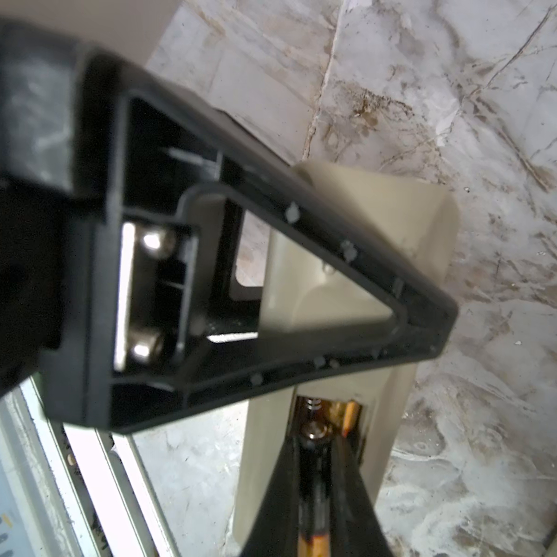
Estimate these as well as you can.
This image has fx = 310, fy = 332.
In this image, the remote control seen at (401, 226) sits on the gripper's right.
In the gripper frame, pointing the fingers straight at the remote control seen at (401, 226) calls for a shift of 0.9 in to the right and 2.5 in up.
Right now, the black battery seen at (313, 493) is 0.4 in from the gripper tips.
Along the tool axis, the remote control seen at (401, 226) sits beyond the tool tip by 0.4 in.
